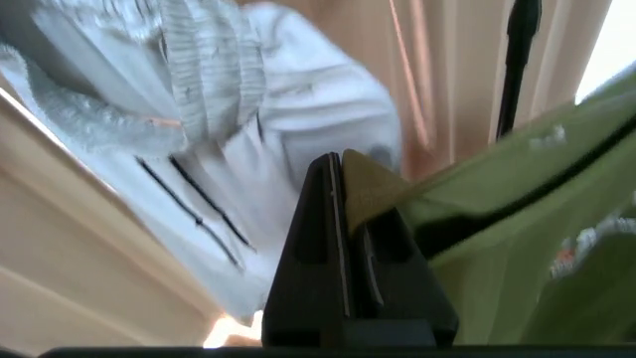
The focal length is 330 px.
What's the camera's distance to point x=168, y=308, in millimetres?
782 mm.

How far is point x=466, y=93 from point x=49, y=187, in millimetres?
816 mm.

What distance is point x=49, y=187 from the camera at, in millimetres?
474 mm.

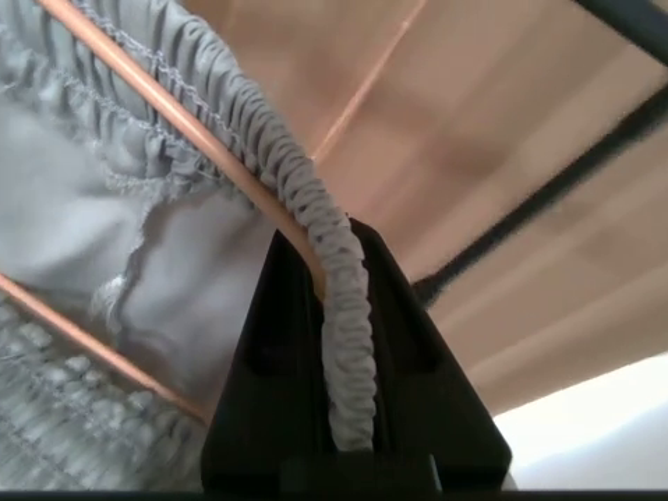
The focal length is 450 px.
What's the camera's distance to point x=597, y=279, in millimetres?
902 mm.

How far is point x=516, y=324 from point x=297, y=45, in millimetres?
777 mm.

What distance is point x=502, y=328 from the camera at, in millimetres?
1048 mm.

